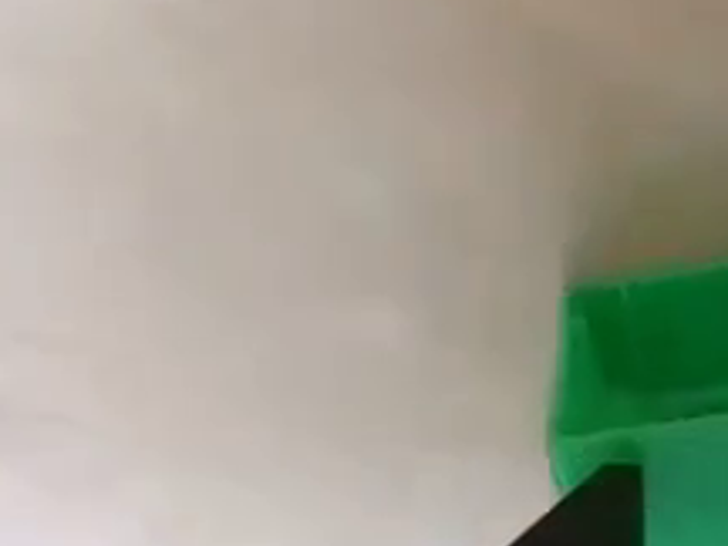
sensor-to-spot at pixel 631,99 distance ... 11.2 centimeters
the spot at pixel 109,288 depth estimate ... 13.9 centimeters
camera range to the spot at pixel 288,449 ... 14.5 centimeters
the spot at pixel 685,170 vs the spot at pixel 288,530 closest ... the spot at pixel 685,170
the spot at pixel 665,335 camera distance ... 11.8 centimeters
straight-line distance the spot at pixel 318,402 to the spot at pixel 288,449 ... 0.9 centimeters
